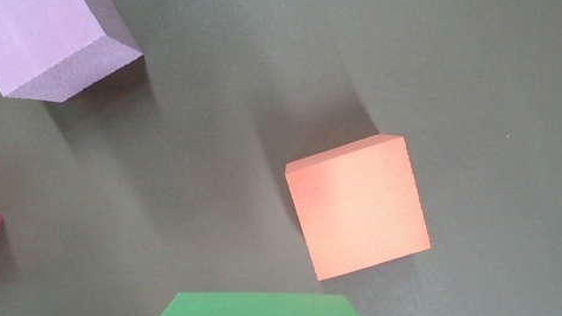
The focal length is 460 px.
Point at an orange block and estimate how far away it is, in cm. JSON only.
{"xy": [353, 191], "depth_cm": 23.1}
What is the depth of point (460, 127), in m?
0.283
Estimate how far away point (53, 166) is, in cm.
28.7
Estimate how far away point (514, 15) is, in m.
0.270
